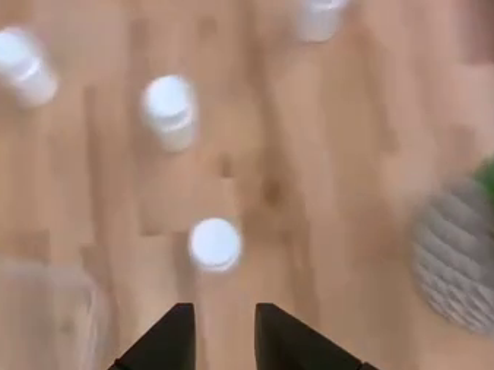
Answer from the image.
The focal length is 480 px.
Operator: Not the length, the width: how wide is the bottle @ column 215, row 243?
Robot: 4.4 cm
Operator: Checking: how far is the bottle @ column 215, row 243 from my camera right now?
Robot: 40.0 cm
